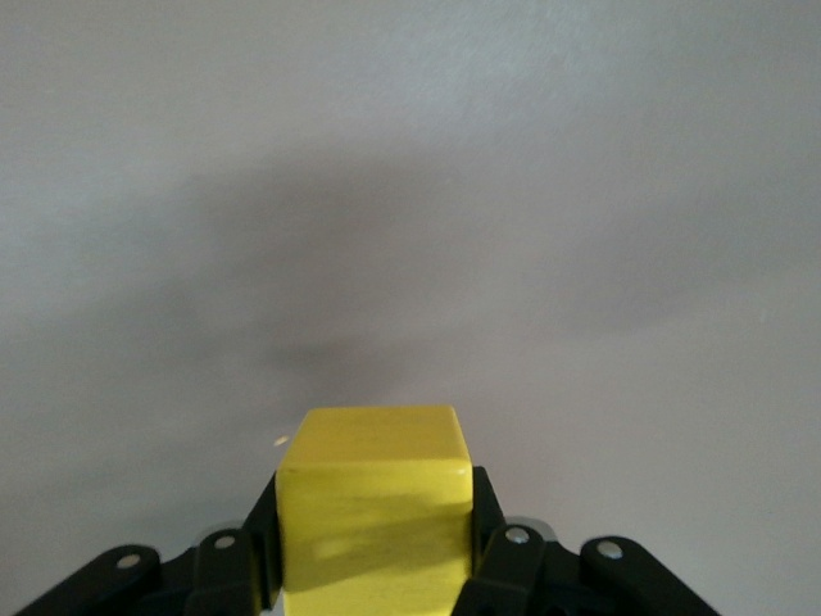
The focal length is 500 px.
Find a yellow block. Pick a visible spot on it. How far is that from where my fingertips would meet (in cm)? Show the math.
Where the fingertips would meet: pixel (381, 490), depth ≈ 16.4 cm
Yellow block: pixel (375, 481), depth ≈ 12.6 cm
Forward = object depth - fingertip depth = 12.6 - 16.4 = -3.8 cm
Right of the fingertips ≈ 0.1 cm
Down from the fingertips ≈ -1.6 cm
Straight-line distance = √(forward² + right² + down²) = √((-3.8)² + 0.1² + (-1.6)²) = 4.1 cm
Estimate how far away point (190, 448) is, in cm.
32.2
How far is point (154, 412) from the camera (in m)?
0.312
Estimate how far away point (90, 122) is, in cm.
25.2
